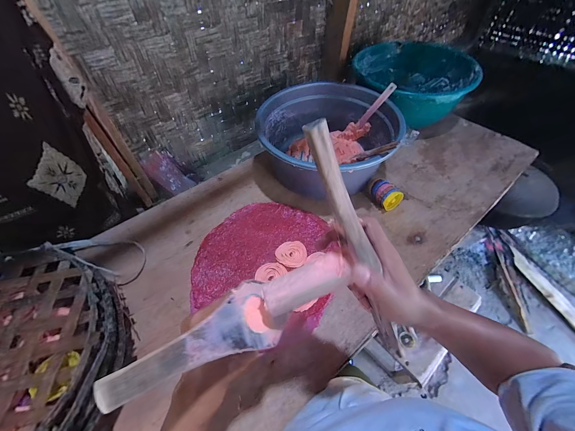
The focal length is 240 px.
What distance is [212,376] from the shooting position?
0.875 feet

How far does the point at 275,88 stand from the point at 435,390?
1498mm

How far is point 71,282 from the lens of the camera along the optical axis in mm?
451

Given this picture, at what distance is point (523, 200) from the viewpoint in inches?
54.72

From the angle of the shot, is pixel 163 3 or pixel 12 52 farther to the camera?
pixel 163 3

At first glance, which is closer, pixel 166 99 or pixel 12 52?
pixel 12 52

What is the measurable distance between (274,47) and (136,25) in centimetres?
42.0

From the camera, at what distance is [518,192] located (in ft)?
4.523

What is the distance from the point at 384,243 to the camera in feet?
0.856

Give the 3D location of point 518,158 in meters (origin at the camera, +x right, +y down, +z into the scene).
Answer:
(0.755, -0.185, 0.797)

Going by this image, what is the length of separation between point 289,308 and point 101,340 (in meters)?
0.352

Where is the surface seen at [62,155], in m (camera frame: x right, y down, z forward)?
(-0.474, -0.127, 0.515)

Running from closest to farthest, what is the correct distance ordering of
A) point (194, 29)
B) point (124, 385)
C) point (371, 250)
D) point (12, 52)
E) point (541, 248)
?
point (124, 385), point (371, 250), point (12, 52), point (194, 29), point (541, 248)

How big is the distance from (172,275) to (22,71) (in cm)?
46.0

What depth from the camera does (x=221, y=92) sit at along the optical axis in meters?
0.812

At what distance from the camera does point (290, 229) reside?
663 mm

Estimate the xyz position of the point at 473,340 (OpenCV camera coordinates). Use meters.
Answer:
(0.213, 0.143, 0.279)

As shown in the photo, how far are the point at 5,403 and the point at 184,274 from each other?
1.026 feet

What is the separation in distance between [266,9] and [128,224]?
74.5 cm

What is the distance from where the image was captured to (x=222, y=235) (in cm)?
65.6

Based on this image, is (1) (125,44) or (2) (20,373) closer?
(2) (20,373)

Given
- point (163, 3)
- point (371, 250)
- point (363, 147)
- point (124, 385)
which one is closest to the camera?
point (124, 385)

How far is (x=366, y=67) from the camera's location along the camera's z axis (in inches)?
39.06
